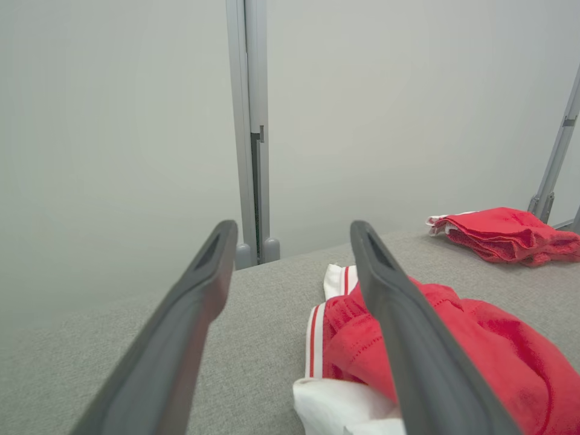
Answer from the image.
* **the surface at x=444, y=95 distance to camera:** 705 millimeters.
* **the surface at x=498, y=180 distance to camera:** 916 millimeters.
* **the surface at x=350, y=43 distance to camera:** 572 millimeters.
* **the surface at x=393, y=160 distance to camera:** 728 millimeters.
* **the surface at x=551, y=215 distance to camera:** 1028 millimeters.
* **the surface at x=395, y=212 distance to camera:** 804 millimeters.
